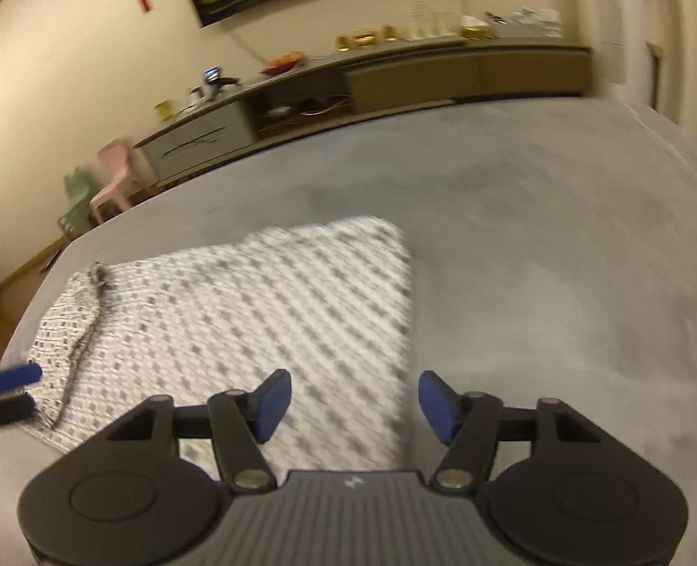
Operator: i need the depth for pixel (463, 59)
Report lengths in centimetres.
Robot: Looks like 112.2 cm.
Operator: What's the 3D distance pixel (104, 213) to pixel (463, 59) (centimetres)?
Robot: Somewhere around 228.2 cm.
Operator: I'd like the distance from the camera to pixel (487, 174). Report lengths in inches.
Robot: Roughly 12.2 in.
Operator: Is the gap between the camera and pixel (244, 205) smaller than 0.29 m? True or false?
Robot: false
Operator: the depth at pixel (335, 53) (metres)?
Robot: Roughly 1.382 m from the viewpoint.
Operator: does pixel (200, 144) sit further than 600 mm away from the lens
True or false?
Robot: true
